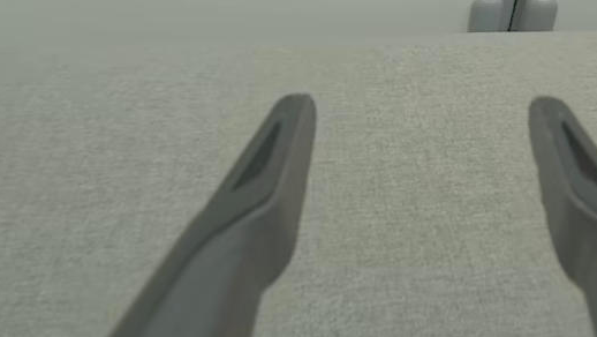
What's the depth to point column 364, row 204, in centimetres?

24.9 centimetres

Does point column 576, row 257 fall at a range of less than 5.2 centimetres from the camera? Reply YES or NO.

NO

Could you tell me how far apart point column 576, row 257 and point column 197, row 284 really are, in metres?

0.051 metres

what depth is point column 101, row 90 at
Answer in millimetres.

335 millimetres

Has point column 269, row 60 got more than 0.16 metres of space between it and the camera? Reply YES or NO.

YES

